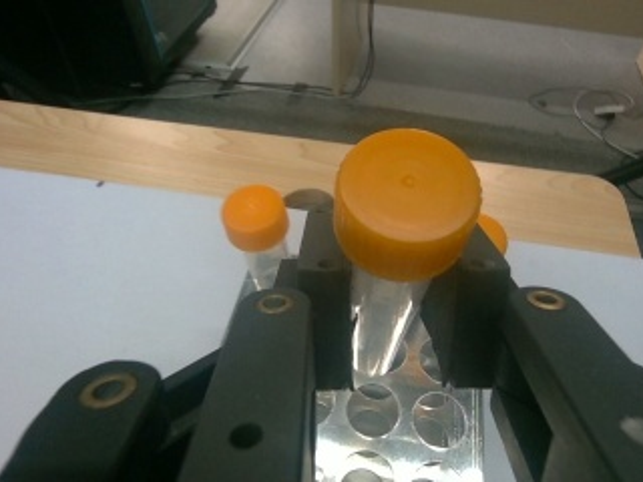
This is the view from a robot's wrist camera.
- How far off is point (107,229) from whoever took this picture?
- Point (107,229) sits about 308 millimeters away.
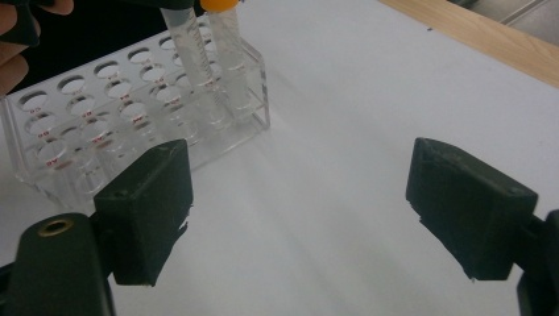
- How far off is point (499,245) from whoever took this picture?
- Point (499,245) sits about 70 millimeters away.
